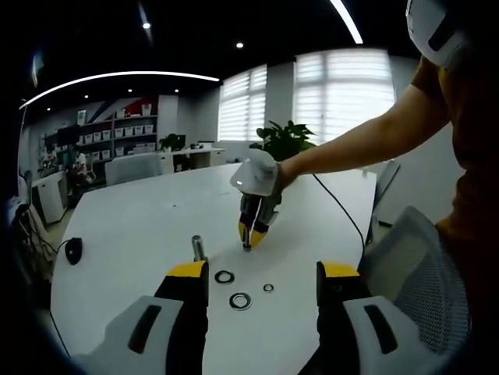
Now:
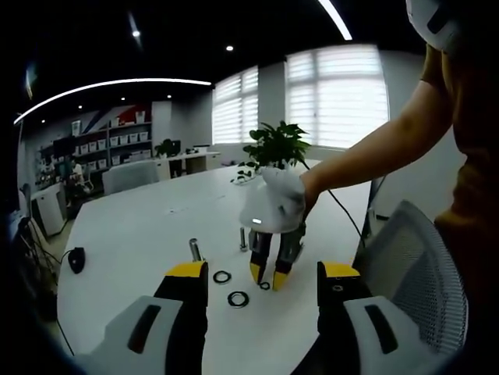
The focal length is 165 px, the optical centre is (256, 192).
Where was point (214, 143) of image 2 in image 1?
[219, 139]
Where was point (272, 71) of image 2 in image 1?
[281, 70]
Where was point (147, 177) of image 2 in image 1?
[150, 170]
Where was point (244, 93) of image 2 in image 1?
[252, 91]
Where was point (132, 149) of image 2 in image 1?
[136, 141]
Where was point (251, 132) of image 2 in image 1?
[258, 130]
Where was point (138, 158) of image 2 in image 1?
[142, 151]
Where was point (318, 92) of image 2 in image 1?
[326, 94]
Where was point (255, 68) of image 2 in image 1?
[264, 66]
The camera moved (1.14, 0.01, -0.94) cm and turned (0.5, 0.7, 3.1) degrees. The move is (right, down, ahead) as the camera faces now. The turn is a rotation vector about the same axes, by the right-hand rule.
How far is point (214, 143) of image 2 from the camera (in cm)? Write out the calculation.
Same point in image 1: (219, 139)
Lens distortion: small
With the camera's turn undone = (219, 139) rotated by (-0.5, -0.7, -3.1) degrees = (214, 143)
Disparity in x = 214 - 214 = 0 px, too small to triangulate
Depth ~ 431.7 cm
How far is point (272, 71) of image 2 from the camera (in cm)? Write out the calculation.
Same point in image 1: (281, 70)
Lens distortion: too large to triangulate
Depth ~ 256.9 cm
